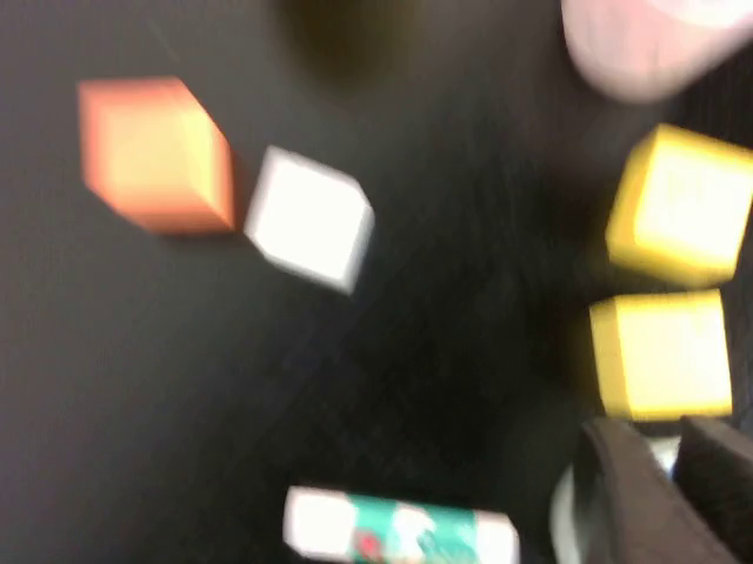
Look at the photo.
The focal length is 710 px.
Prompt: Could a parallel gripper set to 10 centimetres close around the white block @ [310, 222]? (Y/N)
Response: Y

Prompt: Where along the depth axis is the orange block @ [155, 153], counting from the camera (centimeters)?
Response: 27.7

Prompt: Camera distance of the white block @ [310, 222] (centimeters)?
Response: 28.4

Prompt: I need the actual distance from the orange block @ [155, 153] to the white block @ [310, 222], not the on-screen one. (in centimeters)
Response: 6.4

